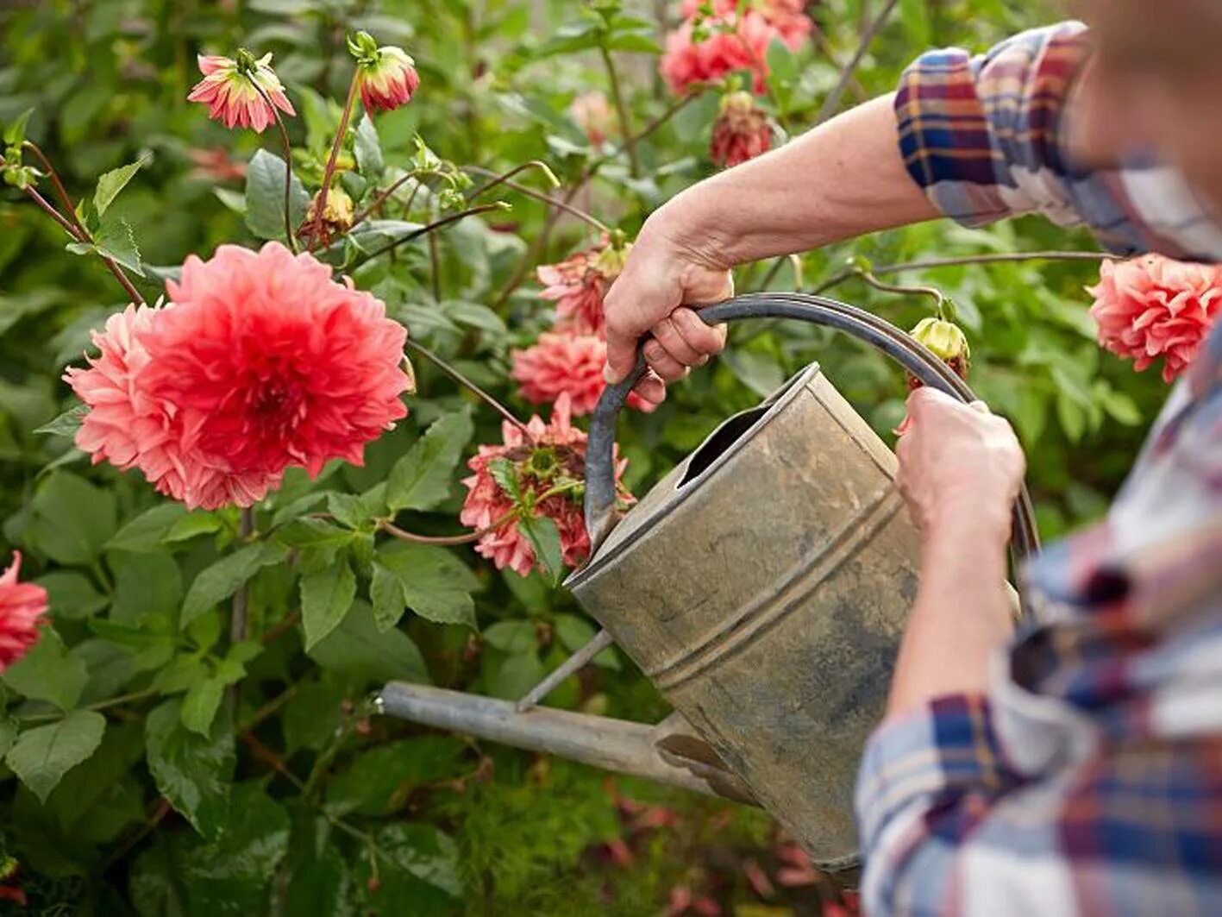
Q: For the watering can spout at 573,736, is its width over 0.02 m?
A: yes
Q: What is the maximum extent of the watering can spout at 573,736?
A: My estimate is 0.3 m.
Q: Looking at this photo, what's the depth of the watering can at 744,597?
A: Somewhere near 1.5 m.
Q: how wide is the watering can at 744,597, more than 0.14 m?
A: yes
